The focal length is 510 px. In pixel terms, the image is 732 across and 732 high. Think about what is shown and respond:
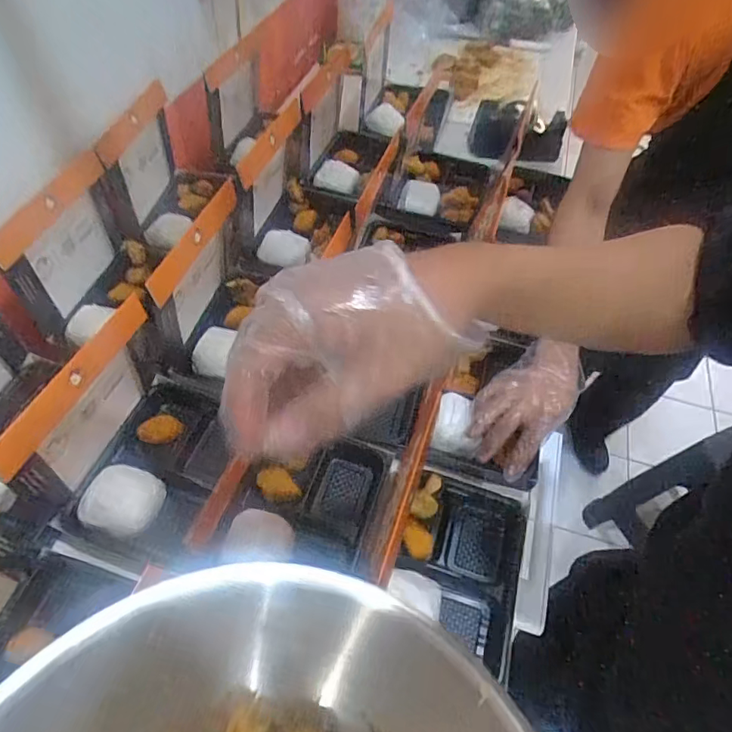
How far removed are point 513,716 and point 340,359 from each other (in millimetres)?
189

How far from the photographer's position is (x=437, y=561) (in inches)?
24.05

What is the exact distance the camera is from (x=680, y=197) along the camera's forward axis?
25.34 inches

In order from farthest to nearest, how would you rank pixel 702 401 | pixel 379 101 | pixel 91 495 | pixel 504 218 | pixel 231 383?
pixel 702 401 → pixel 379 101 → pixel 504 218 → pixel 91 495 → pixel 231 383

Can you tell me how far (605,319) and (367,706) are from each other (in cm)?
29.8

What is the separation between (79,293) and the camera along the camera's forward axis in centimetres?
77.4

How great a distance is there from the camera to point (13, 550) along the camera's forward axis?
1.730 ft

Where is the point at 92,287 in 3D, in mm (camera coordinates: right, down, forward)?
(-408, -117, 757)

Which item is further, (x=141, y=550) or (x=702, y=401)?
(x=702, y=401)

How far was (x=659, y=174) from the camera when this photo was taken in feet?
2.043

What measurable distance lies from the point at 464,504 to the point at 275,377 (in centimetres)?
46.5

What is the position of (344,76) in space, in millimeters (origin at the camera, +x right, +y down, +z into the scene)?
(-55, -742, 1301)

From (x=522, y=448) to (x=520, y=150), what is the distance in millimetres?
849

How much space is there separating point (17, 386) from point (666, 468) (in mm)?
1389

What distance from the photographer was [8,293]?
2.107 ft

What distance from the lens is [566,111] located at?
1120 millimetres

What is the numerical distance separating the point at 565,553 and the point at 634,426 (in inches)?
19.48

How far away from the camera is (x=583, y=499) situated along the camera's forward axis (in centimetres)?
170.6

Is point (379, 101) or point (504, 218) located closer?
point (504, 218)

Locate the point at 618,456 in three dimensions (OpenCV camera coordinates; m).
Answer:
(0.843, 0.301, 1.691)

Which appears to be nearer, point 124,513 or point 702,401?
point 124,513

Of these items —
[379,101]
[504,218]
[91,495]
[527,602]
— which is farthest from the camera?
[379,101]

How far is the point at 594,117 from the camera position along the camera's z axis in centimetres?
73.4
